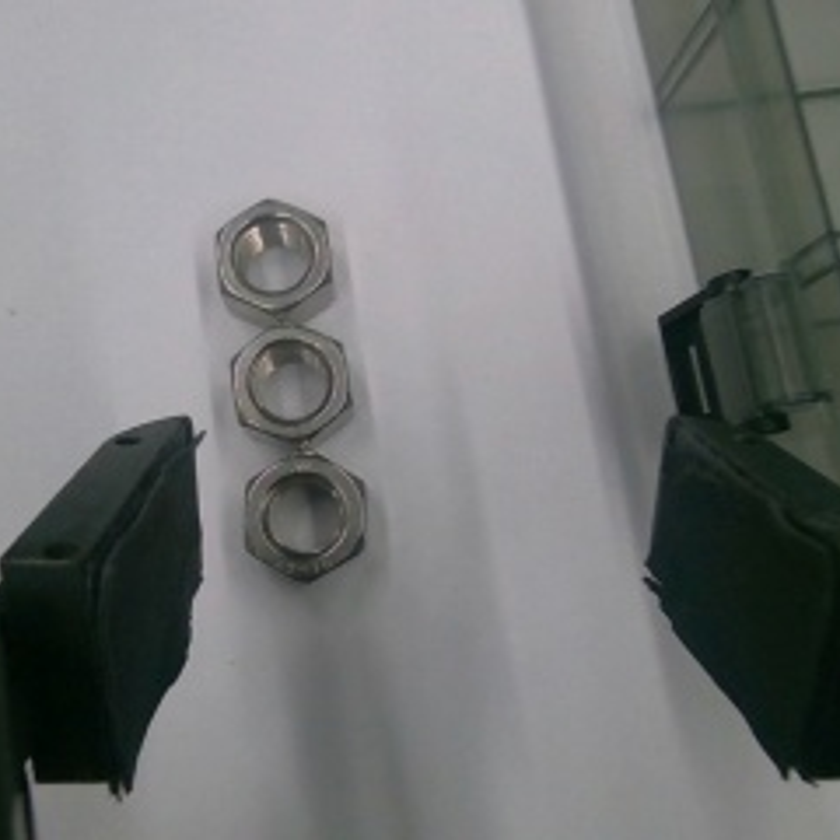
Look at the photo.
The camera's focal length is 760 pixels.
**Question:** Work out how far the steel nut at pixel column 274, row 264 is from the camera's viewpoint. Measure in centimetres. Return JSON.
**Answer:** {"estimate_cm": 14.9}

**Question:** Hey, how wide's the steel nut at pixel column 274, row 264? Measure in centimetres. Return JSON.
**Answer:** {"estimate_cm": 2.0}

